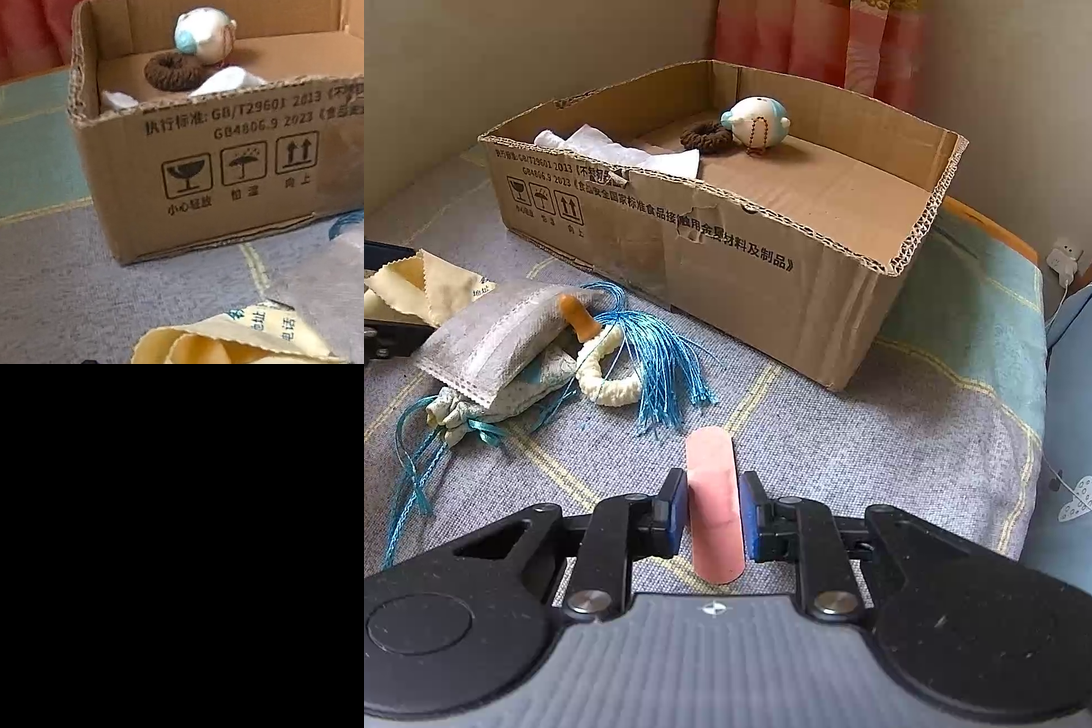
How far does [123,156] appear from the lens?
0.174 meters

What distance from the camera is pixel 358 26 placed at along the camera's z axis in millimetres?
395

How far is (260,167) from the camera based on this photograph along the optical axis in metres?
0.192

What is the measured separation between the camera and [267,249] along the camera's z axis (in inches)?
8.22

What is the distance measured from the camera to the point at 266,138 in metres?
0.184

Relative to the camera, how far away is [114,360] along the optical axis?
16.9cm

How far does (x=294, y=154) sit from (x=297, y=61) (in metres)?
0.195

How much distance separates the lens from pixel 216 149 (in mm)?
182

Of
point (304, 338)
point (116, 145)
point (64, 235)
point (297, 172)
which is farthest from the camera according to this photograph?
point (64, 235)

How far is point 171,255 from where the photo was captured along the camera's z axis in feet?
0.686

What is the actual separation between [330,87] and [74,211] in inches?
5.80

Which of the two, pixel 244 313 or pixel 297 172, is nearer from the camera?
pixel 244 313

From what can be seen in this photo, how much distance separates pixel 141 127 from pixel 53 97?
0.741ft

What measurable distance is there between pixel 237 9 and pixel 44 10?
0.398m

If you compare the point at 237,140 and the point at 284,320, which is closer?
the point at 284,320

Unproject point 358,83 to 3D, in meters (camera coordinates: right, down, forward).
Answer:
(0.073, -0.044, 0.179)

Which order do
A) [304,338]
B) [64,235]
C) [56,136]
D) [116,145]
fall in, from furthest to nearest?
1. [56,136]
2. [64,235]
3. [116,145]
4. [304,338]

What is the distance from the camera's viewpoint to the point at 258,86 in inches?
6.81

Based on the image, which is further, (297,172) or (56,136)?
(56,136)

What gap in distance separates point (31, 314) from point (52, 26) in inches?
23.53

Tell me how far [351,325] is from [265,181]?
7.6cm

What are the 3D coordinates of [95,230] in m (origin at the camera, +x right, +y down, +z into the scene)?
(-0.045, 0.024, 0.232)

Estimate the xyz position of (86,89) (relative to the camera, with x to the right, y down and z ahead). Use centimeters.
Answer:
(-4.3, -4.3, 20.3)
